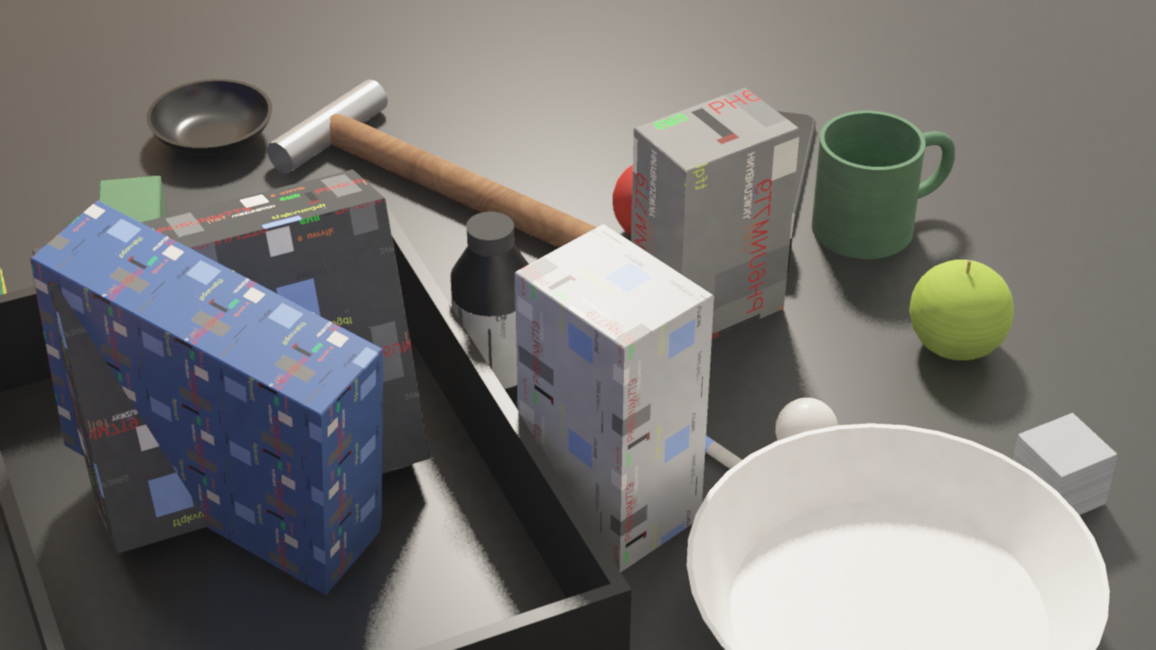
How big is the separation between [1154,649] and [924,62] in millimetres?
640

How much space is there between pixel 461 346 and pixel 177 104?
44.6cm

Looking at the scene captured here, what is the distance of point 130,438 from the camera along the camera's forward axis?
44.81 inches

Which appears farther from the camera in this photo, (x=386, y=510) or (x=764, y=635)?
(x=386, y=510)

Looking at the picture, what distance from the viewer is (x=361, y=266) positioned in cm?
116.0

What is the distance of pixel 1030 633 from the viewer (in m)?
1.135

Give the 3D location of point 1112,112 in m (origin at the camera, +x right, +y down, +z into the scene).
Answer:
(0.428, -0.171, 1.566)

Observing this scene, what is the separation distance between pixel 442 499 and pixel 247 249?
20.8cm

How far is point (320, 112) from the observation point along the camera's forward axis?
4.980 feet

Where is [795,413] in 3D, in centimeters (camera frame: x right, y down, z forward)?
(13.7, 5.6, 123.3)

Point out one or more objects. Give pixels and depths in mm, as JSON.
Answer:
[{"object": "block", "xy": [1068, 460], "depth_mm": 1191}]

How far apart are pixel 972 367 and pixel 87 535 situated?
0.591 m

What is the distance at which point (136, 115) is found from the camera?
156.1cm

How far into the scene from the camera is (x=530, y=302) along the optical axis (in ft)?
3.665

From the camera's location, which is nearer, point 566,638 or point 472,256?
point 566,638

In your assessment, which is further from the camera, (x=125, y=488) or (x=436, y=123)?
(x=436, y=123)

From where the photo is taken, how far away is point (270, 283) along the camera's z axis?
1.141 meters

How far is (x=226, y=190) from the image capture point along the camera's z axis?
148.1 cm
